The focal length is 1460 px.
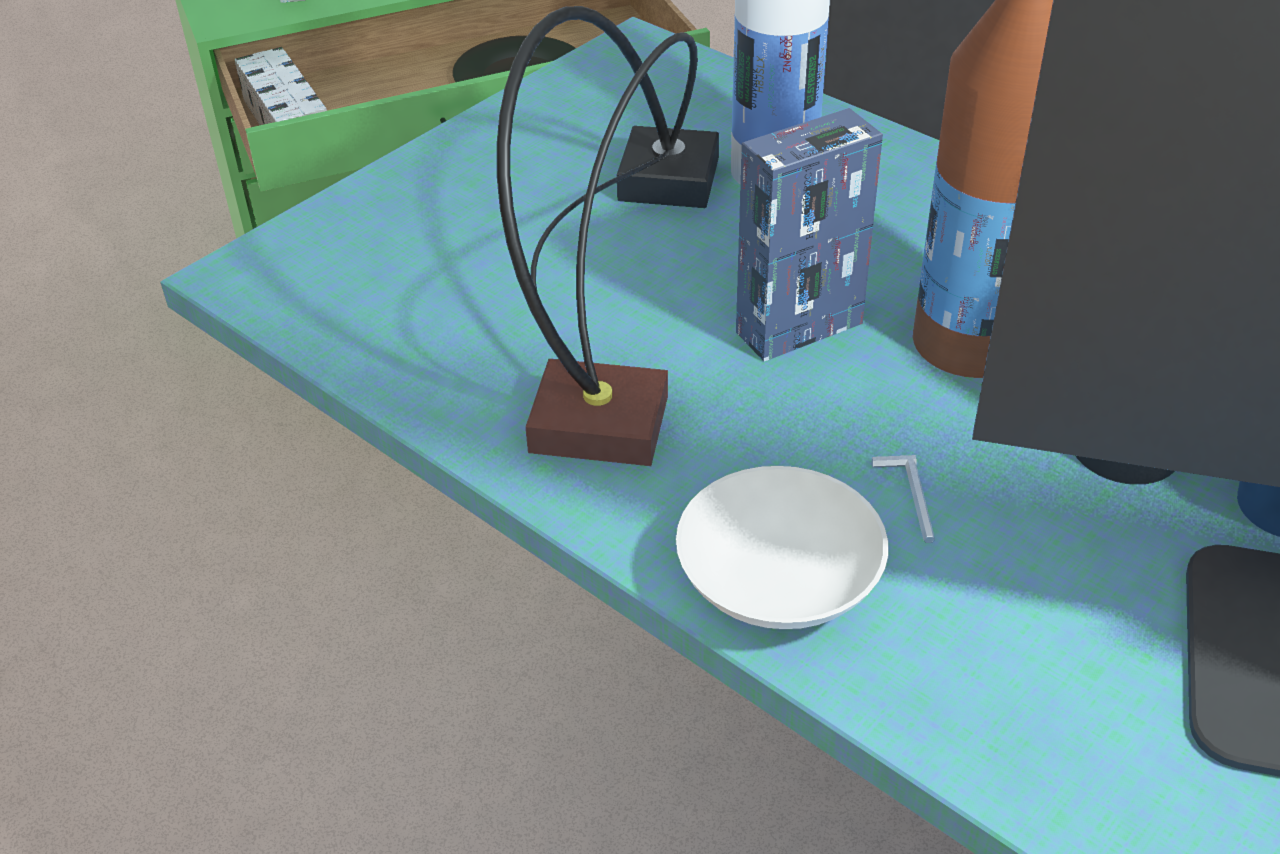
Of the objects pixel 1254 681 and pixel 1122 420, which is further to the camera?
pixel 1254 681

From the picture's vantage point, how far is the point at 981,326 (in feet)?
3.441

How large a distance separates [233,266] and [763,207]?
1.511 ft

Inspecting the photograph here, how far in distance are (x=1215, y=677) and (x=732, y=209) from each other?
57.0 cm

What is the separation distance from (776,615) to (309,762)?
3.517ft

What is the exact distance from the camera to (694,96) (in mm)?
1383

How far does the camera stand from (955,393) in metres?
1.070

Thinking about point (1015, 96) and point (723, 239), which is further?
point (723, 239)

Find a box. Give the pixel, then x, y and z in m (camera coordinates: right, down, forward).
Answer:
[805, 231], at (0.117, -0.138, 1.035)

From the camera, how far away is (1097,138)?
26.74 inches

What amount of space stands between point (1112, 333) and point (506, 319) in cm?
52.6

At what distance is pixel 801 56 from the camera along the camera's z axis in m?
1.175

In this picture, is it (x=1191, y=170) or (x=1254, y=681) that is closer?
(x=1191, y=170)

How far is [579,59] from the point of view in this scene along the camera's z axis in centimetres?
143.9

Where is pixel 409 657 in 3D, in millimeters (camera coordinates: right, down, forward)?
(-305, 305, 1934)

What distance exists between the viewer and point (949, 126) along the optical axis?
3.190 ft

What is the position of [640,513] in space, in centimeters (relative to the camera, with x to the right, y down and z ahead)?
(0.0, 5.9, 98.8)

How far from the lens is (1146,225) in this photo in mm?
703
